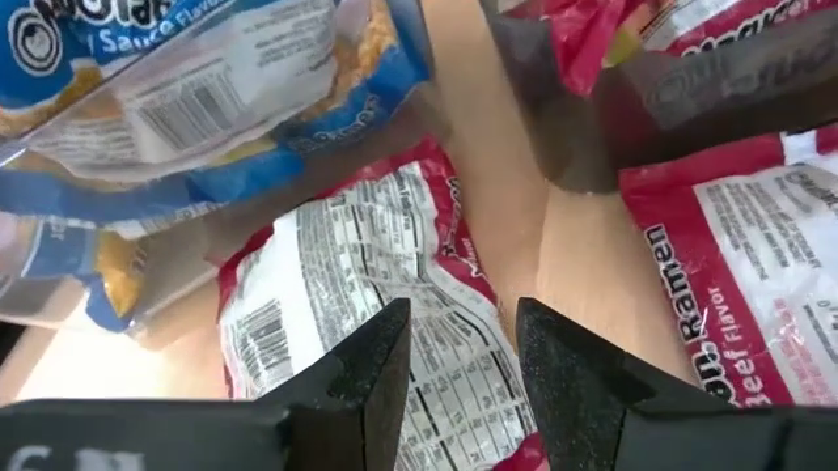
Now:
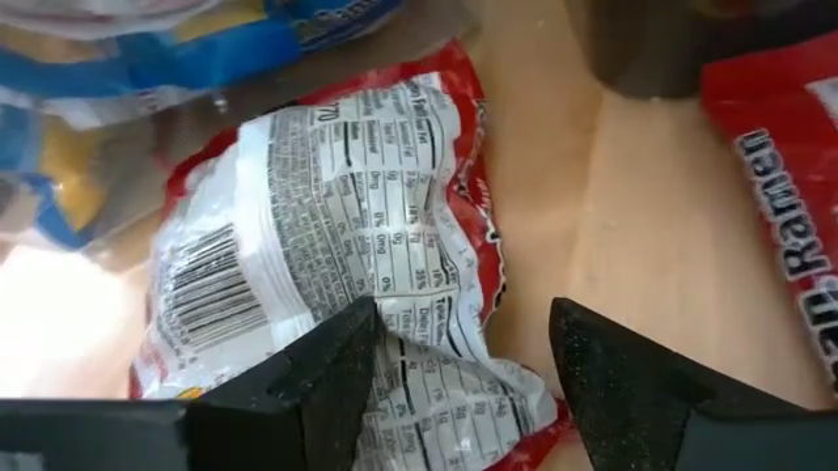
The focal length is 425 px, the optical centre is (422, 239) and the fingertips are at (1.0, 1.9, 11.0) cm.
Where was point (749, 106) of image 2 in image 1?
[652, 203]
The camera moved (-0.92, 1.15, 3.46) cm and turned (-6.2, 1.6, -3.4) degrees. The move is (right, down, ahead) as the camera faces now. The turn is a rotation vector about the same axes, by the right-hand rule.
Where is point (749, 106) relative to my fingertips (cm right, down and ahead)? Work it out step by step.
Match in image 1: (652, 203)
Lens distortion: small
With the camera's turn undone = (652, 203) rotated by (6.2, -1.6, 3.4) degrees = (643, 170)
Parallax in x = 643 - 749 = -106 px
Pixels from centre = 643 - 422 = 221 px
Depth = (focal length × move right - pixels from centre × move ahead) / parallax = (425 × (-0.92) - 221 × 3.46) / (-106) = (-391 - 764.66) / (-106) = -1155.66 / (-106) = 10.9 cm
Right of the camera = (x - centre x) × depth / focal length = (749 - 422) × 10.9 / 425 = 8.4 cm
Down from the camera = (y - centre y) × depth / focal length = (106 - 239) × 10.9 / 425 = -3.4 cm
Offset = (right, down, depth) - fingertips = (8.4, -3.4, 10.9) - (1.0, 1.9, 11.0) = (7.4, -5.3, -0.1) cm
Between the fingers? no
